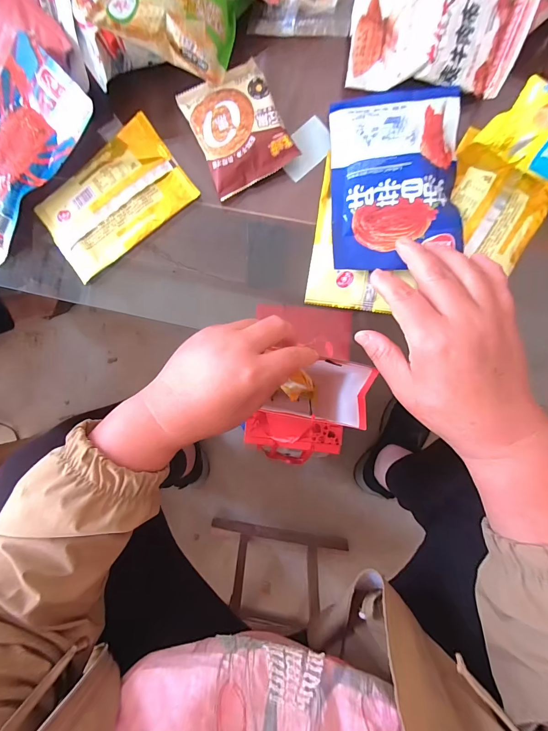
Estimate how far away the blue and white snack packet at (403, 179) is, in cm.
30.5
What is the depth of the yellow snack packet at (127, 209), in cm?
34.1
